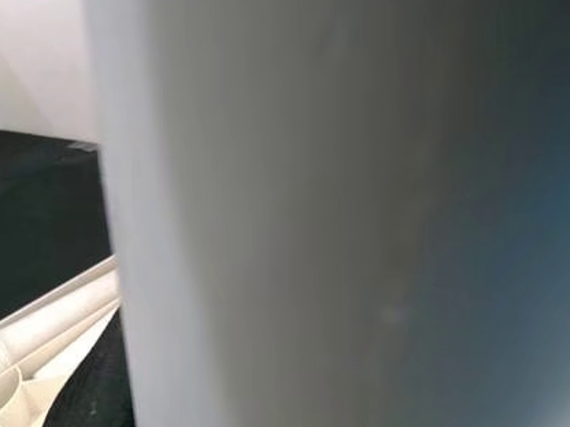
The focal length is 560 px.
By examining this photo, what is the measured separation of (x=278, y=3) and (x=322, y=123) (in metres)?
0.01

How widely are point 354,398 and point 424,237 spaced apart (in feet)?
0.07

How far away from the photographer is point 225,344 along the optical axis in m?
0.07

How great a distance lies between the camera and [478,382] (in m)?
0.07

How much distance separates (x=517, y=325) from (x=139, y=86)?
5.1 cm

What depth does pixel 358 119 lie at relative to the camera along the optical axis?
0.06 metres

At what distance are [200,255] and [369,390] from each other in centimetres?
2.6

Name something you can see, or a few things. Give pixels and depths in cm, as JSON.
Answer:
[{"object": "leg", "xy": [339, 200], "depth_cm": 6.0}]

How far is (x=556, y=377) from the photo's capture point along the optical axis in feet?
0.22

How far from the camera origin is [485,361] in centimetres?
6.5

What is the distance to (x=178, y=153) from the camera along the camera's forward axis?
3.18 inches

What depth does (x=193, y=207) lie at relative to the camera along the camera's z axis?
7.1cm

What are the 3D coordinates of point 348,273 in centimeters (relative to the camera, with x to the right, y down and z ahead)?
(0.6, 0.6, 6.1)

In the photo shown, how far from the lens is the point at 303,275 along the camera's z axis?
6.4 centimetres

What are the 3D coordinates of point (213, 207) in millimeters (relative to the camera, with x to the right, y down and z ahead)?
(-10, -1, 79)
